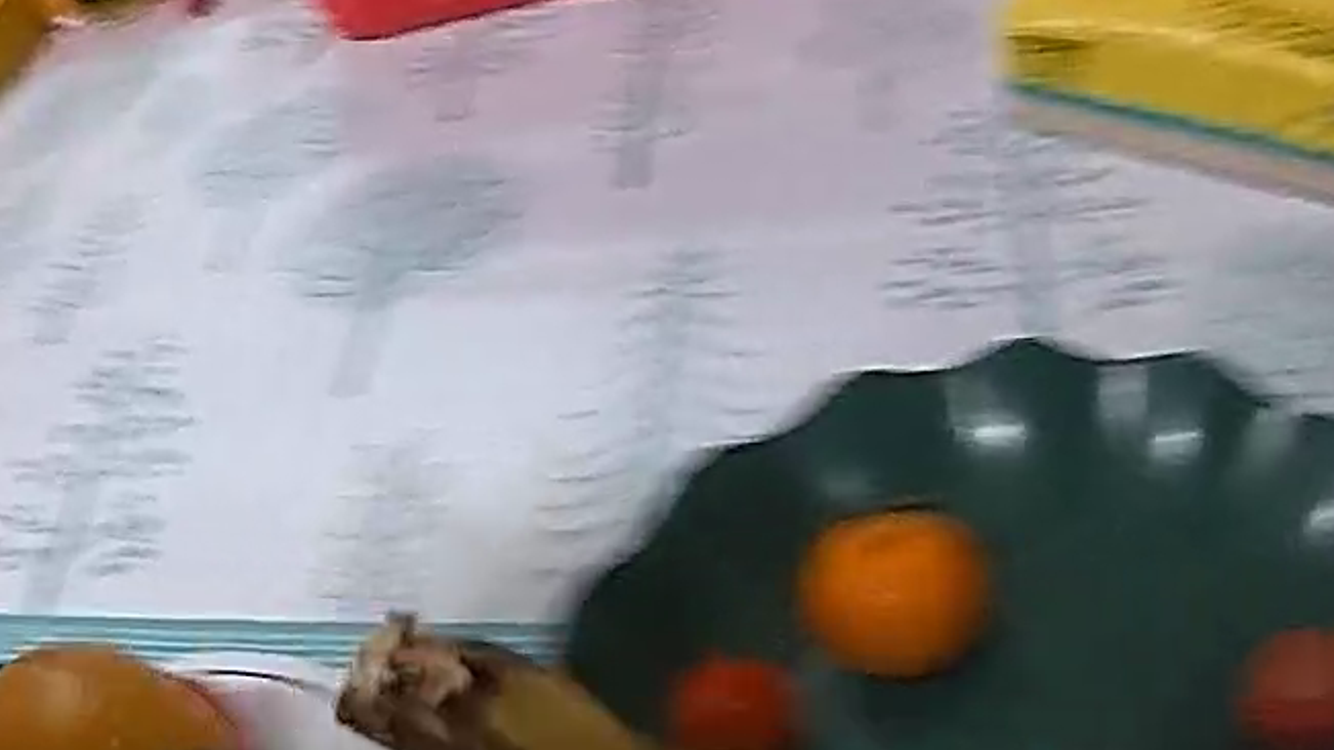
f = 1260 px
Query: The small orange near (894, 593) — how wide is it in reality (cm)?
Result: 4.3
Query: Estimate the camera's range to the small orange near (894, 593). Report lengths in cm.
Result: 27.2
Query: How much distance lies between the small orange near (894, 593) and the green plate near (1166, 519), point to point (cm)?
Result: 7.9
